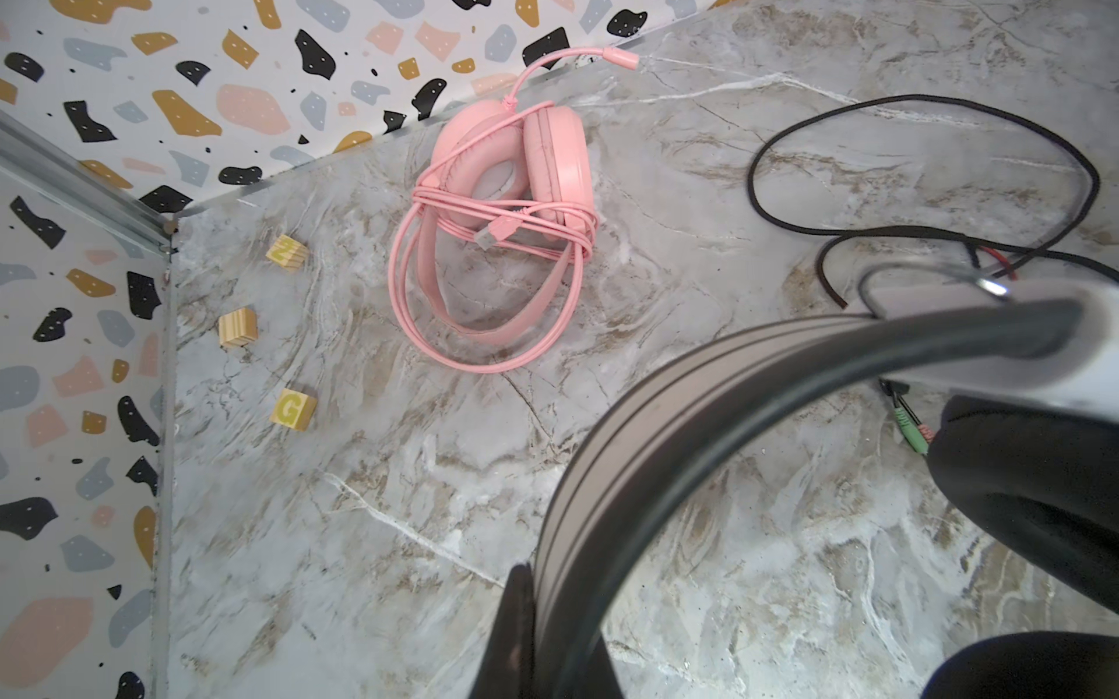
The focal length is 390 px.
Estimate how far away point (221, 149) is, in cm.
45.0
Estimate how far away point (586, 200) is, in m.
0.318
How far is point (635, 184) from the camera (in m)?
0.396
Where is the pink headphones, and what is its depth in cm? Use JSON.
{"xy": [534, 139], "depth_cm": 30.4}
